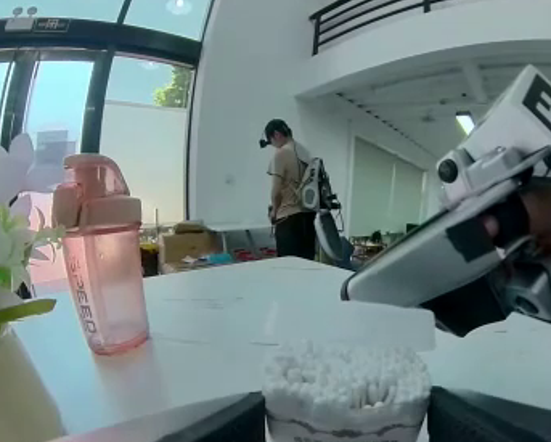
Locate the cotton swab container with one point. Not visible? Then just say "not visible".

(346, 431)

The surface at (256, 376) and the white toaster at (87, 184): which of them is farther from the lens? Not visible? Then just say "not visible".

not visible

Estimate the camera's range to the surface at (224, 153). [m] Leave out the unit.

2.6

